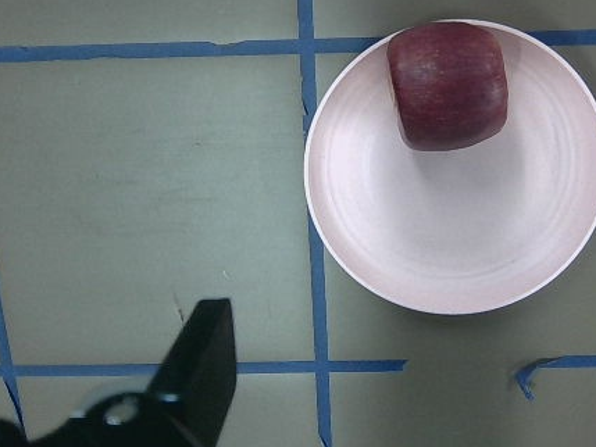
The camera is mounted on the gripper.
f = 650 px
With pixel x increasing to the right, is the plate at pixel (454, 232)'s x-coordinate minus the image centre's x negative or positive?
Answer: Positive.
If the apple were shoved to the right across the picture, would it head toward the middle or the edge?
Answer: The edge.
